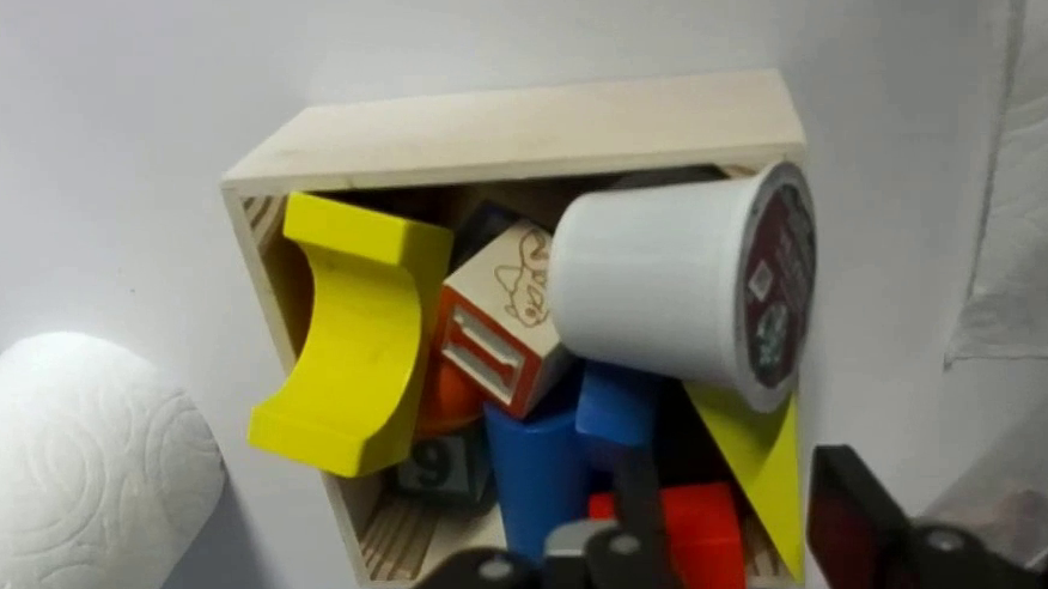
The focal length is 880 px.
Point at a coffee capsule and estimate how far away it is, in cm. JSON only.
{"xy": [659, 278], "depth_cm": 16.4}
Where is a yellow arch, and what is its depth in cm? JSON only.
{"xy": [353, 332], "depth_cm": 21.0}
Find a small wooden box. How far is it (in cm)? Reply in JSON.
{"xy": [529, 134], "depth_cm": 20.1}
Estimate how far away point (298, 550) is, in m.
0.35
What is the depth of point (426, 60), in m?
0.24
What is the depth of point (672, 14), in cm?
22.4
